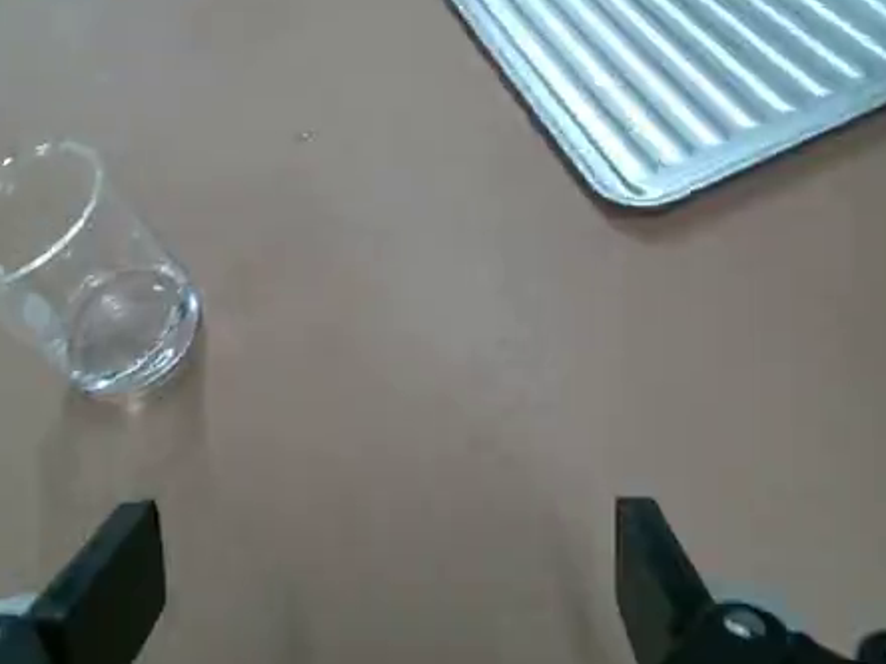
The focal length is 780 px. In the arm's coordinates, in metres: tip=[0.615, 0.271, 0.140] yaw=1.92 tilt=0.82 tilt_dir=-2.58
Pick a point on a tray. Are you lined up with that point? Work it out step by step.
Tray: pixel (685, 30)
Spot straight below the gripper: (504, 644)
Gap right in the picture ≈ 0.117 m
Gap up in the picture ≈ 0.294 m
Picture right, in the arm's axes = (cos(yaw), sin(yaw)) = (cos(1.92), sin(1.92)) = (-0.342, 0.940)
Picture up, in the arm's axes = (-sin(yaw), cos(yaw)) = (-0.940, -0.342)
Move = gap right × picture right + gap up × picture up = 0.117 × (-0.342, 0.940) + 0.294 × (-0.940, -0.342) = (-0.316, 0.009) m
Goal = tip + move = (0.615, 0.271) + (-0.316, 0.009) = (0.299, 0.280) m
Distance to move = √((-0.316)² + 0.009²) = 0.316 m
Lined up (within 0.02 m)? 0.316 ≥ 0.02, so no
